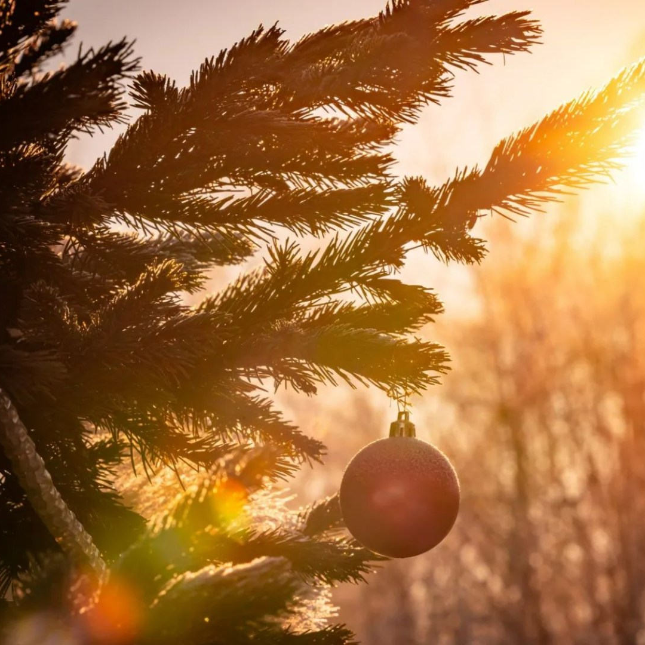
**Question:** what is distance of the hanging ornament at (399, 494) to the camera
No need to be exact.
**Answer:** Depth: 0.49 m.

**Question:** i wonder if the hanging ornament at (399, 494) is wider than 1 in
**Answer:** Yes

